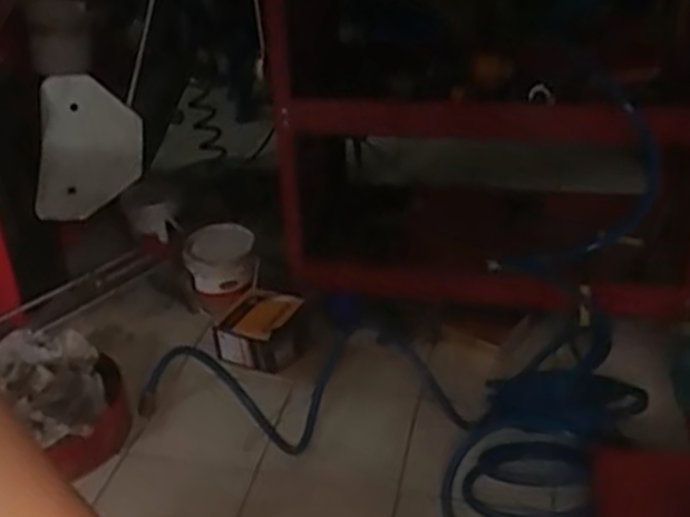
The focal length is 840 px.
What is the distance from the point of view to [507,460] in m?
1.147

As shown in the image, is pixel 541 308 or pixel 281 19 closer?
pixel 281 19

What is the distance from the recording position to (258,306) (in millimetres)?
1283

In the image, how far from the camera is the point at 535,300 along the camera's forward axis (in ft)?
4.273

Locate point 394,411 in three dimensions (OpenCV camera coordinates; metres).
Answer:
(0.068, 0.214, 1.174)

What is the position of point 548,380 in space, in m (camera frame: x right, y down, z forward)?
(0.279, 0.167, 1.156)

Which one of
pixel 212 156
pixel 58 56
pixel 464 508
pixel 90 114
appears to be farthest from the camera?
pixel 212 156

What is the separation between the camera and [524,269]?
4.189 ft

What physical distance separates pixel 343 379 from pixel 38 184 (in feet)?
1.779

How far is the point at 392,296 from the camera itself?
139.3 cm

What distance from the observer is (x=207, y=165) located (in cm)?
167.3

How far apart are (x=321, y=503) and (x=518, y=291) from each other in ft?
1.548

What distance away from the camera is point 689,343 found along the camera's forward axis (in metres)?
0.997

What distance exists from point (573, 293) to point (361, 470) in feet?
1.323

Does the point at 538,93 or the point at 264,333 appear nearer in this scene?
the point at 538,93

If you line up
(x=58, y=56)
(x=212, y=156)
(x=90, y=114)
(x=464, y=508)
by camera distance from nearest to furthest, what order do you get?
(x=464, y=508), (x=90, y=114), (x=58, y=56), (x=212, y=156)

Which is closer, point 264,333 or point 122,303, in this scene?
point 264,333

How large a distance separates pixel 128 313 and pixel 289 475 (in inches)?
19.33

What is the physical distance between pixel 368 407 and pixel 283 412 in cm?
12.7

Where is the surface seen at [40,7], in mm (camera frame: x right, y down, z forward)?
(-496, -410, 1352)

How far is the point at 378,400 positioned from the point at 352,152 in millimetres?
570

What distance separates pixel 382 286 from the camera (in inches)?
55.73

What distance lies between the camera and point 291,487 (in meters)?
1.100
